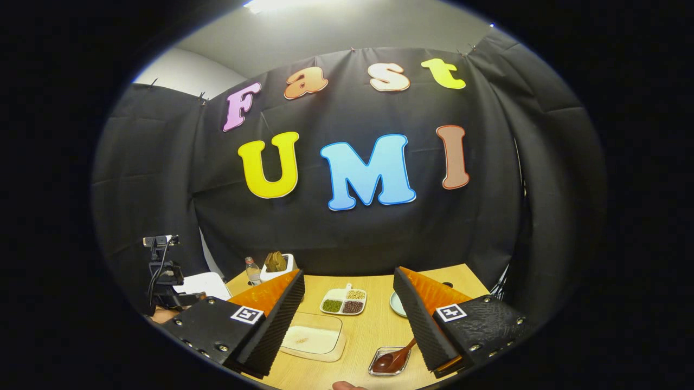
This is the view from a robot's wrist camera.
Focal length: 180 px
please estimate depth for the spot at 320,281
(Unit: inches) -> Measured from the camera, the spot at 320,281 is 27.5 in away.
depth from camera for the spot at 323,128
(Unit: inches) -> Measured from the camera, the spot at 323,128 is 28.0 in away.
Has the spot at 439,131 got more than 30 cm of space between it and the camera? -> yep
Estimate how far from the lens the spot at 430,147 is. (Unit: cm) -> The camera sees the spot at 430,147 at a depth of 64.8 cm.
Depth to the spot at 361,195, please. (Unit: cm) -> The spot at 361,195 appears at a camera distance of 69.6 cm.
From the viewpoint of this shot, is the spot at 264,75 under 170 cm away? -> yep
